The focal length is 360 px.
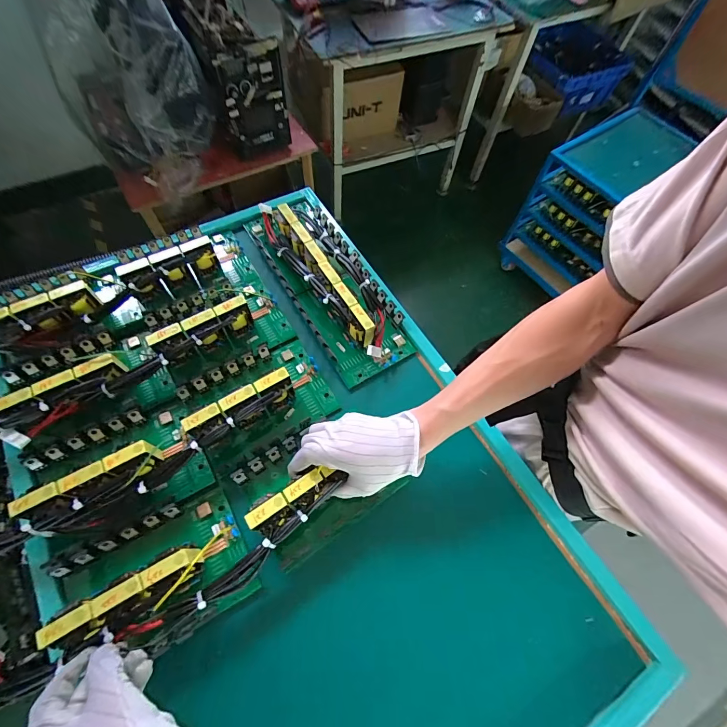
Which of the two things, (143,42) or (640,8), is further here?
(640,8)

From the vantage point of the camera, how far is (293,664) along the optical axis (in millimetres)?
385

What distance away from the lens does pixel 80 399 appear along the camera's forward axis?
451 millimetres

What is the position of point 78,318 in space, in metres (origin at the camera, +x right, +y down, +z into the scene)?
(-0.406, -0.064, 0.515)

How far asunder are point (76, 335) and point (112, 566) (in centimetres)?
30.6

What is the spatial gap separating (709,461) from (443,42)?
174.5 centimetres

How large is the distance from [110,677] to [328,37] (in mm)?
1654

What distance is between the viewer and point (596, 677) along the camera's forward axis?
392 mm

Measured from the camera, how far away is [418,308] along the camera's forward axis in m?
1.845

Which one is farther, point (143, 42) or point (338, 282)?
point (143, 42)

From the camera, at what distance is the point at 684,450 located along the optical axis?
27.1 cm

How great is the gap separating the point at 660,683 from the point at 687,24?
6.659ft

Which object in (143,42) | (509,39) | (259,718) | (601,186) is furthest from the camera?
(509,39)

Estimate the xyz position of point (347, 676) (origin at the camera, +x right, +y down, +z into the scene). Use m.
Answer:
(-0.017, 0.339, 0.392)

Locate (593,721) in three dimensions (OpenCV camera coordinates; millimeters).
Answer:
(236, 368, 372)

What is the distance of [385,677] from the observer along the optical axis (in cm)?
39.7

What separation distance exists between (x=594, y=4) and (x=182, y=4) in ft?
5.589

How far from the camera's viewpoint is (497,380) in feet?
1.285

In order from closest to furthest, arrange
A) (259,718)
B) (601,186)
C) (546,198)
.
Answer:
(259,718)
(601,186)
(546,198)

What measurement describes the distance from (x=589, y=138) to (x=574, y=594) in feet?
5.591

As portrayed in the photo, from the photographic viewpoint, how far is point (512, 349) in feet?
1.283

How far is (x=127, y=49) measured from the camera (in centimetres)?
110.6

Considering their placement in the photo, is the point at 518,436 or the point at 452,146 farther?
the point at 452,146
